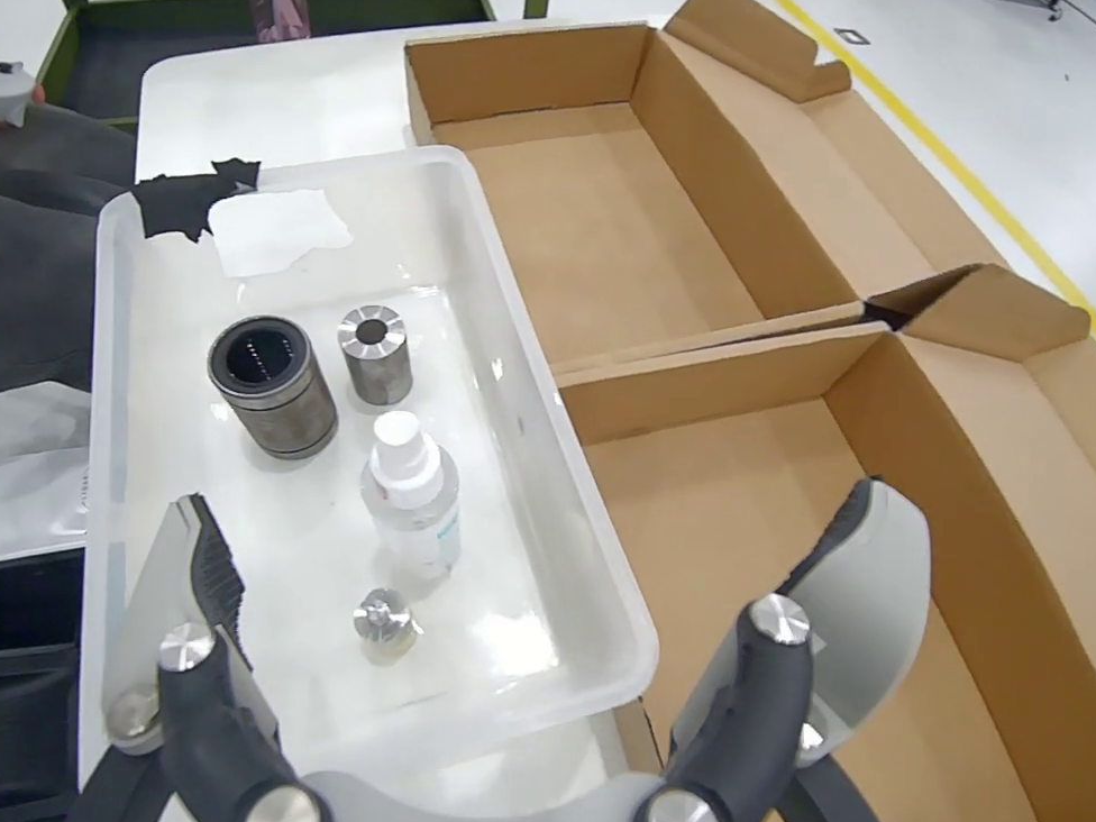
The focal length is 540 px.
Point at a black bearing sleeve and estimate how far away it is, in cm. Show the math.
Position in the image: (273, 384)
Edges: (235, 322), (320, 449)
Apparent size = √((320 − 235)² + (449 − 322)²) = 153 px
Physical size ≈ 8.1 cm
Distance from the camera = focal length × physical size ÷ apparent size = 540 × 8.1 ÷ 153 = 28.6 cm
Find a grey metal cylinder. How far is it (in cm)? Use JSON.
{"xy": [374, 349], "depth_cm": 29.7}
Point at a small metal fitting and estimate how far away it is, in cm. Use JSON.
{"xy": [385, 622], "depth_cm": 25.7}
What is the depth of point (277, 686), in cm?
27.0
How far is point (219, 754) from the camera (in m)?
0.070
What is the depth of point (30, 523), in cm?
51.6
